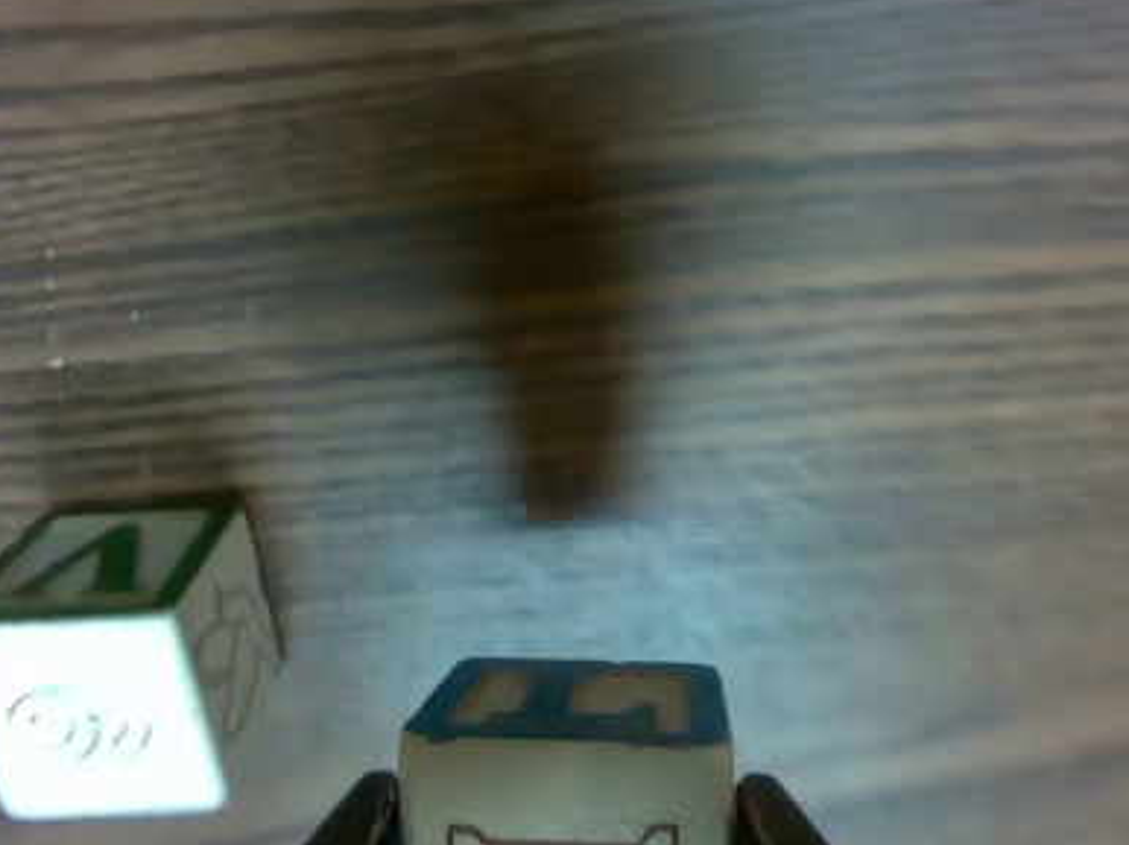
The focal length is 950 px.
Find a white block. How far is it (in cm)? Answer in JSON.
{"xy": [563, 752], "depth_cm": 8.3}
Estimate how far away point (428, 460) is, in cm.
13.4
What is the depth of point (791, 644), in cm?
14.8
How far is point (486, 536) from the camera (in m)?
0.139
